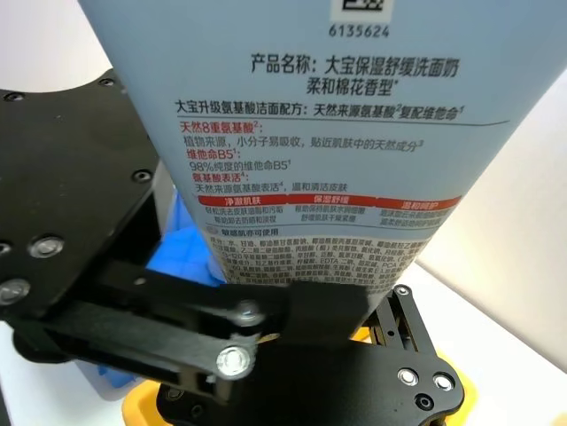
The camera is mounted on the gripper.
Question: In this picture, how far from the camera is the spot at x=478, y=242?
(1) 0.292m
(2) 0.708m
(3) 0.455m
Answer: 3

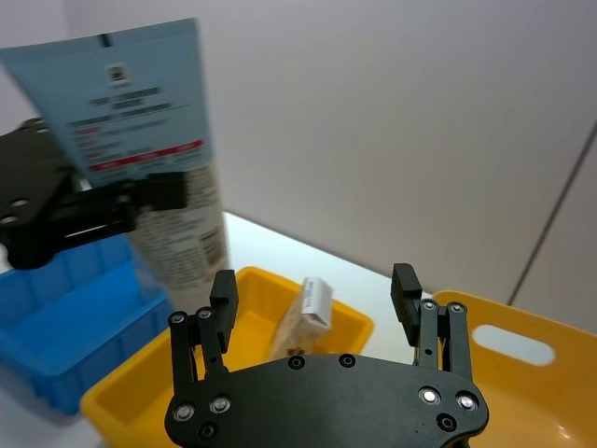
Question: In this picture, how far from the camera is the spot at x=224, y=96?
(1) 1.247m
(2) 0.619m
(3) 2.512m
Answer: 2

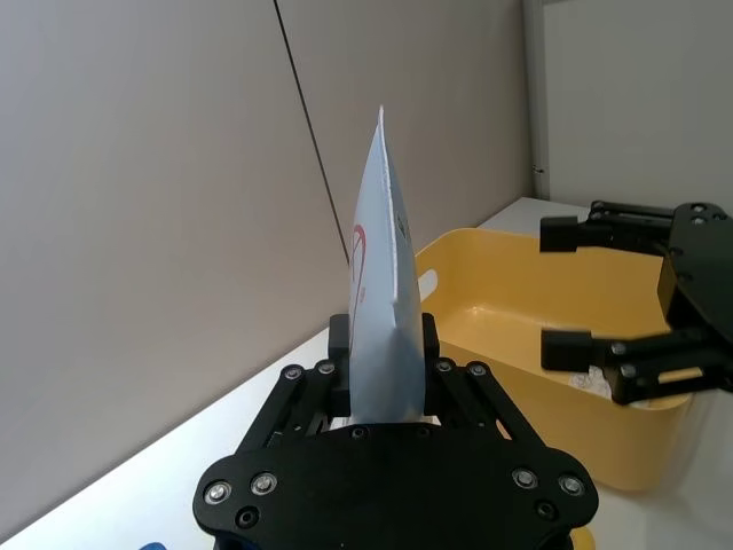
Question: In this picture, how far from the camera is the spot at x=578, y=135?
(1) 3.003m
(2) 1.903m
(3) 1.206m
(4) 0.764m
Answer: 4

